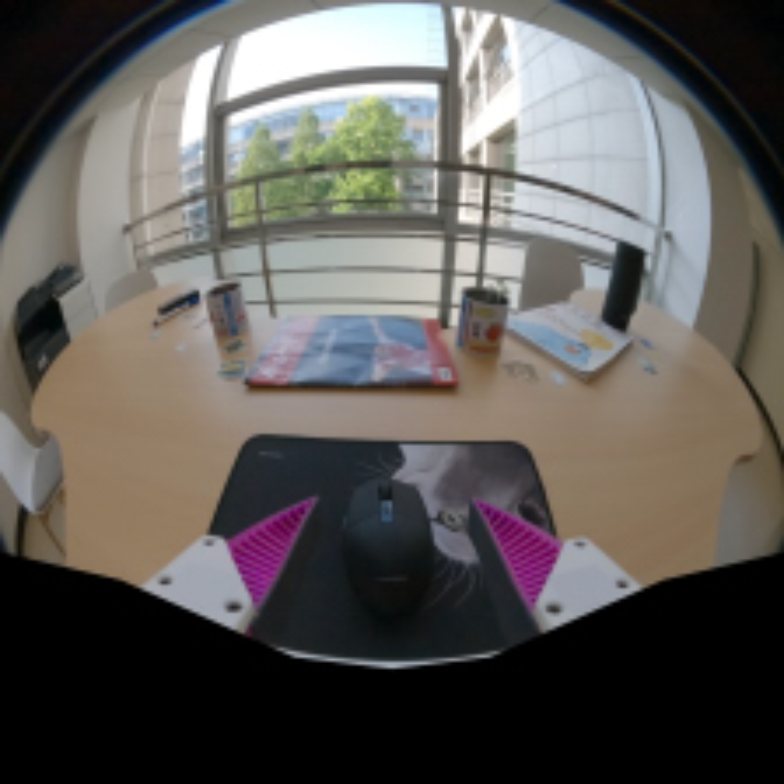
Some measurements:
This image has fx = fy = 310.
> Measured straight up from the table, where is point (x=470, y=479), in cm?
Roughly 0.0 centimetres
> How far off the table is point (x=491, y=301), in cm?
Roughly 8.0 centimetres
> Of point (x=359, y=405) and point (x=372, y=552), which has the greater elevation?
Point (x=372, y=552)
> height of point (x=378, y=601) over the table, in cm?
Roughly 2.8 centimetres
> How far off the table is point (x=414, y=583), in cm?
Roughly 3.7 centimetres
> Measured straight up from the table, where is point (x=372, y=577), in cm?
Roughly 3.9 centimetres
